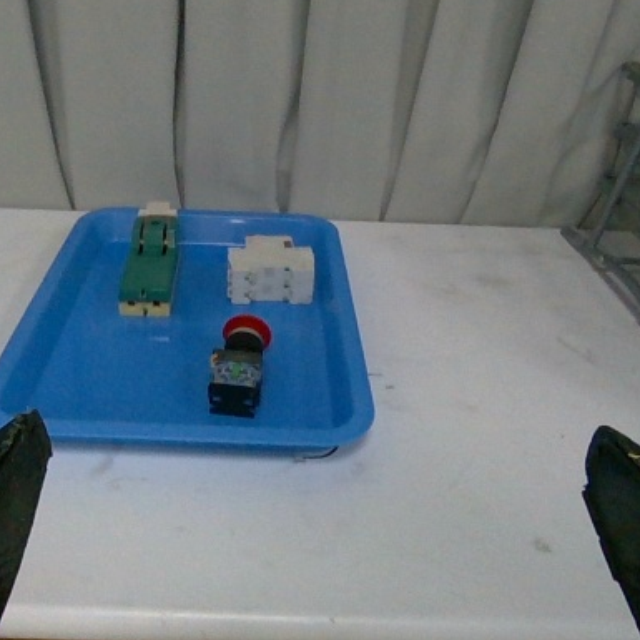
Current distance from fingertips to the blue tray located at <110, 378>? Around 0.419 m.
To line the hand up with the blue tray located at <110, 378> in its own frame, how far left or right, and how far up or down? Left: 0.110 m, then down: 0.246 m.
